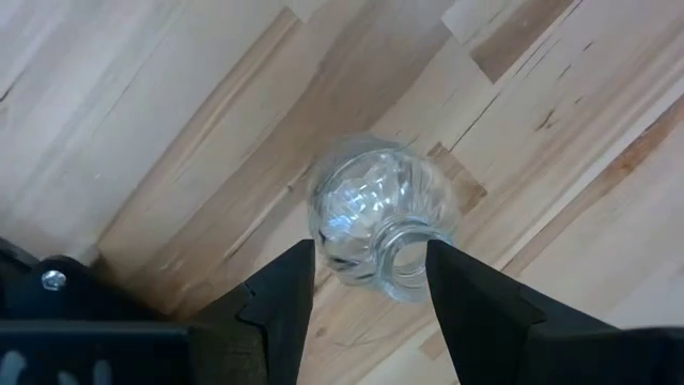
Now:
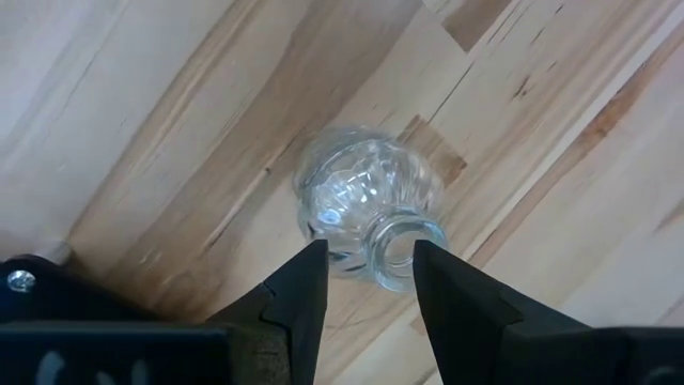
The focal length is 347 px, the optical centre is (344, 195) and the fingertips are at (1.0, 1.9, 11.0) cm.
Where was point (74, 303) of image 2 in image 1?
[98, 304]
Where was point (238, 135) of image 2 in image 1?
[264, 153]
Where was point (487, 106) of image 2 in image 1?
[511, 136]
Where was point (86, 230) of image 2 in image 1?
[115, 235]
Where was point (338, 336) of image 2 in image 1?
[348, 353]
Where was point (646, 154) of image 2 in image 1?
[675, 192]
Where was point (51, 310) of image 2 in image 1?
[78, 310]
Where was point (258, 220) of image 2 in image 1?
[277, 234]
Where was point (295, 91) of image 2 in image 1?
[322, 113]
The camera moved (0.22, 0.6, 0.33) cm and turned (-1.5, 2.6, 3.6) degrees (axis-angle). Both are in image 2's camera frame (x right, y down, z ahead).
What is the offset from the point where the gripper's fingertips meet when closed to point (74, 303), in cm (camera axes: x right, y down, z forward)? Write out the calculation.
Same point in image 1: (98, 304)
Lens distortion: small
Without the rotation = (98, 304) rotated by (1.5, -2.6, -3.6) degrees = (83, 314)
Parallax in y = 314 - 303 = 11 px
Pixels from centre = 314 - 195 = 119 px
Depth = (focal length · move down - pixels from centre · move ahead) / parallax = (347 · 0.6 - 119 · 0.33) / 11 = (208.2 - 39.27) / 11 = 168.93 / 11 = 15.4 cm
Right of the camera ≈ -12.2 cm
Down from the camera ≈ 4.8 cm
From the fingertips = (right, down, depth) - fingertips = (-12.2, 4.8, 15.4) - (1.0, 1.9, 11.0) = (-13.2, 2.9, 4.4) cm
Between the fingers? no
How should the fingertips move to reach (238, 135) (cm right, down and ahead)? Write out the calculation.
Same point in image 1: (264, 153)
Lens distortion: small
Without the rotation = (264, 153) rotated by (1.5, -2.6, -3.6) degrees = (244, 149)
Parallax in y = 149 - 135 = 14 px
Pixels from centre = 149 - 195 = -46 px
Depth = (focal length · move down - pixels from centre · move ahead) / parallax = (347 · 0.6 - (-46) · 0.33) / 14 = (208.2 - (-15.18)) / 14 = 223.38 / 14 = 16.0 cm
Right of the camera = (x - centre x) · depth / focal length = (238 - 344) · 16.0 / 347 = -4.9 cm
Down from the camera = (y - centre y) · depth / focal length = (135 - 195) · 16.0 / 347 = -2.8 cm
From the fingertips = (right, down, depth) - fingertips = (-4.9, -2.8, 16.0) - (1.0, 1.9, 11.0) = (-5.9, -4.7, 5.0) cm
Between the fingers? no
